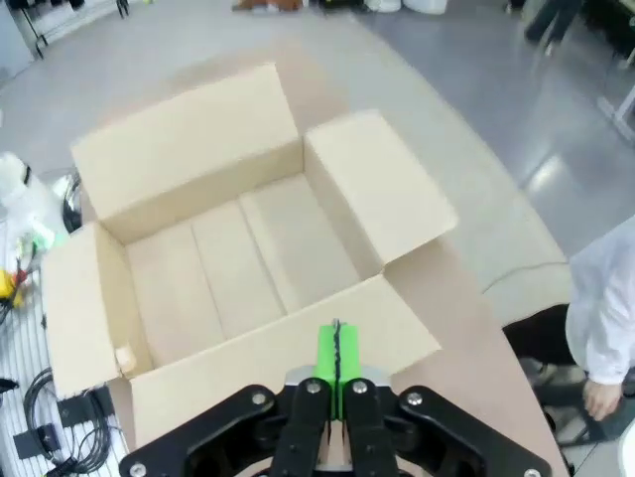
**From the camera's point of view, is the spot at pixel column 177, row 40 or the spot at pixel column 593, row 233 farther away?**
The spot at pixel column 177, row 40

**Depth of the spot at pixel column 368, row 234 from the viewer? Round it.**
46 cm

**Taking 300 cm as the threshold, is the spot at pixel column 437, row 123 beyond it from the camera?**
No

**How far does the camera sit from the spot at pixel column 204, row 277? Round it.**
57 cm

